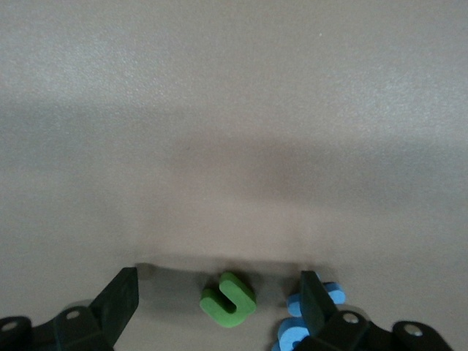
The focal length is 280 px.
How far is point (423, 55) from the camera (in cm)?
12.8
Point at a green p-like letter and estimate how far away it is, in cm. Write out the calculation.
Pixel: (229, 306)
Opposite edges: (212, 317), (244, 285)
Size in pixels = sqrt((244 - 212)^2 + (317 - 285)^2) = 45 px
True size ≈ 2.4 cm
Distance from the camera = focal length * true size / size in pixels = 280 * 2.4 / 45 = 14.9 cm
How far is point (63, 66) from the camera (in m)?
0.131
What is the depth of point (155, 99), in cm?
13.3
